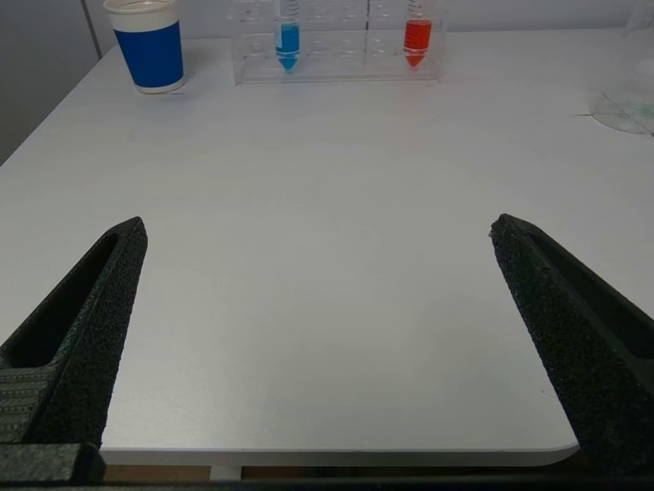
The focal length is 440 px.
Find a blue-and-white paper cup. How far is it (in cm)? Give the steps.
Location: (150, 69)
Endpoints: (121, 47), (180, 41)
Apparent size = √((180 - 121)² + (47 - 41)²) = 59 px
Actual size ≈ 6.4 cm
Distance from the camera = focal length · actual size / apparent size = 440 · 6.4 / 59 = 47.7 cm
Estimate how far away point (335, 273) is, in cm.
28.6
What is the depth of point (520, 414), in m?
0.213
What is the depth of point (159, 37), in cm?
45.9
